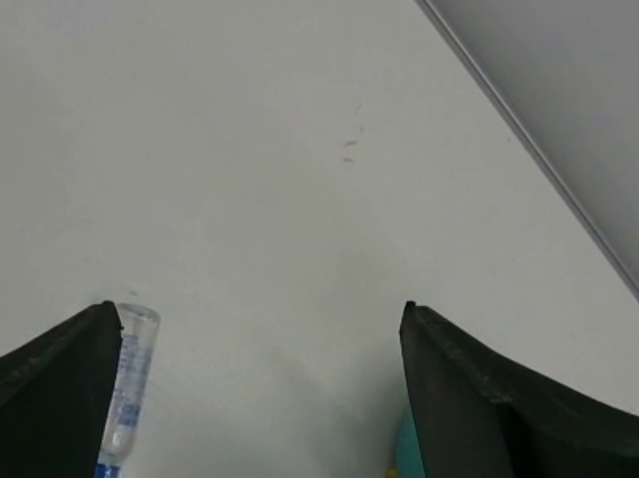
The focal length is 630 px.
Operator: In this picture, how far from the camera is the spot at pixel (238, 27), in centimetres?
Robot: 50.2
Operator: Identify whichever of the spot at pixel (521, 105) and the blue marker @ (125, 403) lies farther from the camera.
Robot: spot at pixel (521, 105)
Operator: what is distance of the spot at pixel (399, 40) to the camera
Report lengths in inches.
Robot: 24.9
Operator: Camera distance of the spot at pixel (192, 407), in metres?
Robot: 0.399
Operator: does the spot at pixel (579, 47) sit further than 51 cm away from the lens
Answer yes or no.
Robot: Yes.
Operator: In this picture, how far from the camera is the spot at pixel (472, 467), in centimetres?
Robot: 9.7
